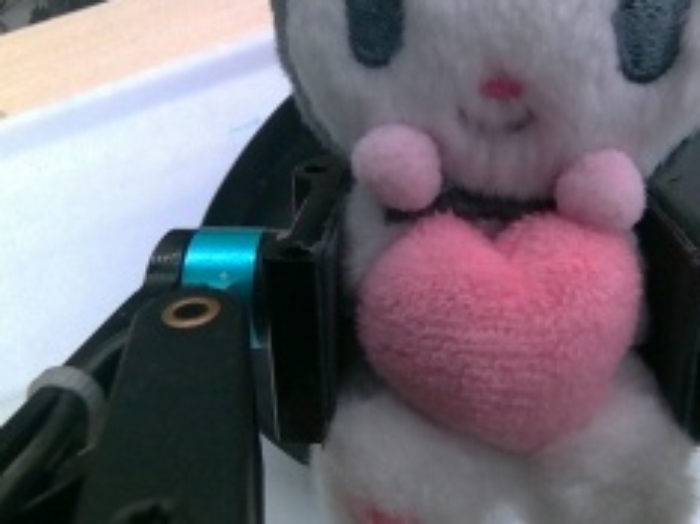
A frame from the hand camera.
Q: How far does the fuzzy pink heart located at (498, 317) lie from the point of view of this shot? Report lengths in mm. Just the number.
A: 68
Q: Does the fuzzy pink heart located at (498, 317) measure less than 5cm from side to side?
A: Yes
